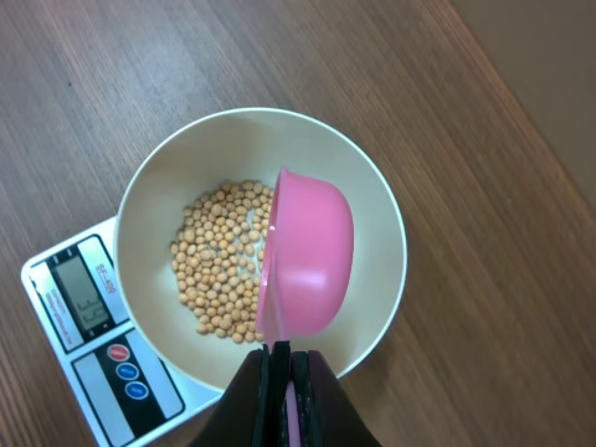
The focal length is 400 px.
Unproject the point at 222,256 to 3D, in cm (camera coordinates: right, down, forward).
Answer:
(-5.3, 2.3, 28.0)

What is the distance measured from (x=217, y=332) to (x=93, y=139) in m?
0.192

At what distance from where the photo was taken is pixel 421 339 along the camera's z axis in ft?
1.120

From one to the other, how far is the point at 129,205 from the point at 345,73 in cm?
25.4

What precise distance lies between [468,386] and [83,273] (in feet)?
1.044

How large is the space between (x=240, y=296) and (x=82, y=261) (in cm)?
11.7

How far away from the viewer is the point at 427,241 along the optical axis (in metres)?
0.363

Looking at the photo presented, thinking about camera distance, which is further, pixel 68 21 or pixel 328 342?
pixel 68 21

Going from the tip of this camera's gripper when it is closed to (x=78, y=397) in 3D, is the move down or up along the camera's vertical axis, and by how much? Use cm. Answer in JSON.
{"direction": "down", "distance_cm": 8.4}

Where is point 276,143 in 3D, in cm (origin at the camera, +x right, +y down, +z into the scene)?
(-1.5, -5.4, 27.1)

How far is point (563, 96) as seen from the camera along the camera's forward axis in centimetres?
38.2

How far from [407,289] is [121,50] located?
0.327 meters

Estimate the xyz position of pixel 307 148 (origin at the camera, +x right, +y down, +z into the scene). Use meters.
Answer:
(0.006, -0.050, 0.270)

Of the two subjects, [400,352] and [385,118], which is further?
[385,118]

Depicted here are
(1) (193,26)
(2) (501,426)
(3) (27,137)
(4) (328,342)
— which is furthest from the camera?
(1) (193,26)

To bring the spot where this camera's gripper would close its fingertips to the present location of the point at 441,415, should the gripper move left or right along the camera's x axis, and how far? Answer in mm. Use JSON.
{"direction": "right", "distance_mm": 120}

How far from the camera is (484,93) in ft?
1.359

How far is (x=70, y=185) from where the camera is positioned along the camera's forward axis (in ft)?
1.030

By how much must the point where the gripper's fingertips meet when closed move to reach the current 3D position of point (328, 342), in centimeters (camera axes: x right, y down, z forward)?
(2.2, 4.1, 16.4)

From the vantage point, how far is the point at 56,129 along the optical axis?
0.322 meters

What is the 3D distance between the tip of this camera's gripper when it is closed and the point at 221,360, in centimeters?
16.4

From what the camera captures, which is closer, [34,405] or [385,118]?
[34,405]

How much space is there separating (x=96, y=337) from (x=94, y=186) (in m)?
0.119

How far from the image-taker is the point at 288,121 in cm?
25.4

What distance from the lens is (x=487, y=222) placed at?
1.246 ft

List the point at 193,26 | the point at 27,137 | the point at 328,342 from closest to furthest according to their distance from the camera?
the point at 328,342
the point at 27,137
the point at 193,26

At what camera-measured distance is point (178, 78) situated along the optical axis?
1.157 ft
